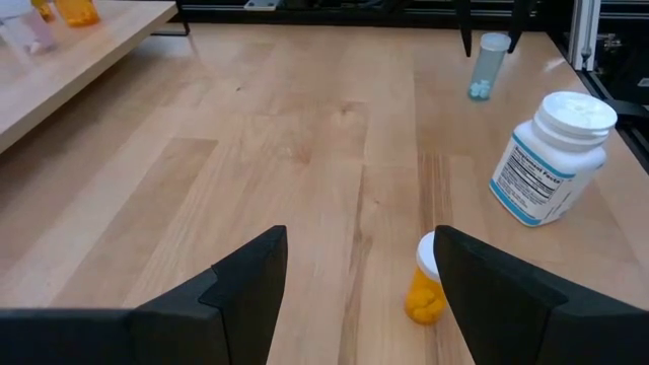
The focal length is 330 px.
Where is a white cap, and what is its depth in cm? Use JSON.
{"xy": [494, 41], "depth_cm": 31.0}
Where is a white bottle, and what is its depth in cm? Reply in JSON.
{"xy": [553, 158], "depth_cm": 19.7}
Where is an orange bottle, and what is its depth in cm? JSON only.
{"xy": [77, 15], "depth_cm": 40.0}
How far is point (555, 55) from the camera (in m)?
0.409
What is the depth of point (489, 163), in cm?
28.1
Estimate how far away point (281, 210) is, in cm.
25.3
